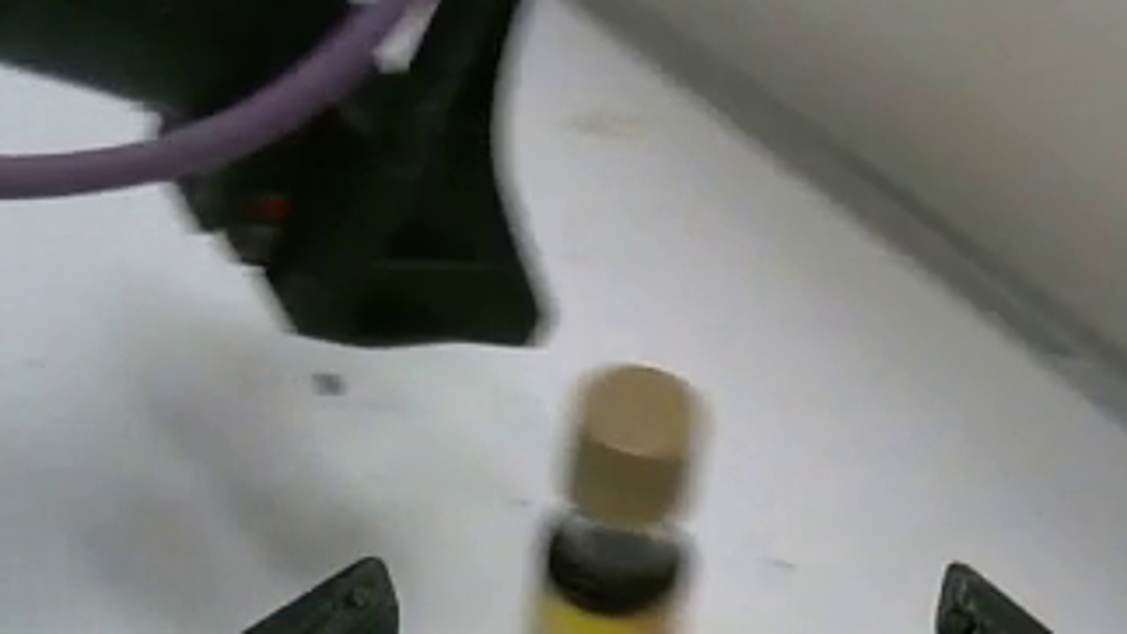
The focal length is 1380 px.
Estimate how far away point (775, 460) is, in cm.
50.2
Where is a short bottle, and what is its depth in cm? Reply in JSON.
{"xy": [614, 583], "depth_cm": 31.2}
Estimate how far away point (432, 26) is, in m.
0.301
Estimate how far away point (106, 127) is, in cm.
57.2
